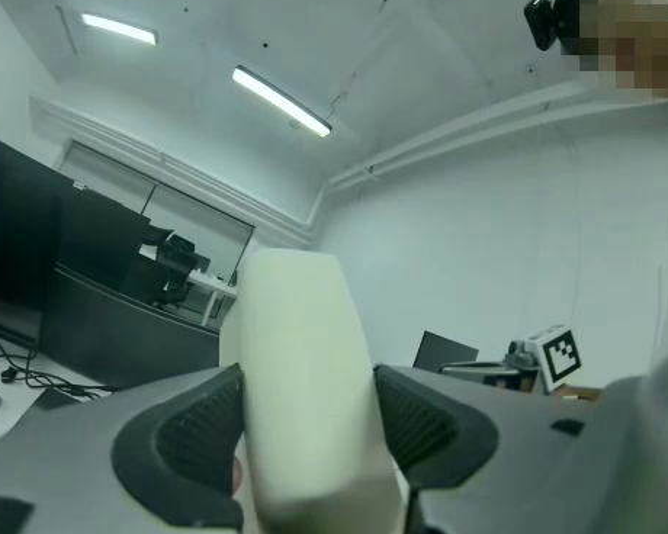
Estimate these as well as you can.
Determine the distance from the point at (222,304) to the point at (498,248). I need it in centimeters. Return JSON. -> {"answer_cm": 371.1}
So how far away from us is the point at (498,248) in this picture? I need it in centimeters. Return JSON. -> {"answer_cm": 141.0}
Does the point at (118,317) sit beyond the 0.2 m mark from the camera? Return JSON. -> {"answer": true}
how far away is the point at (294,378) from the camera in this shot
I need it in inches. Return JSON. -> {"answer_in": 3.2}
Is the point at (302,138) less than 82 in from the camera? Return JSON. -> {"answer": false}
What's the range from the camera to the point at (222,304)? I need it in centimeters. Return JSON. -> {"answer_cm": 336.7}
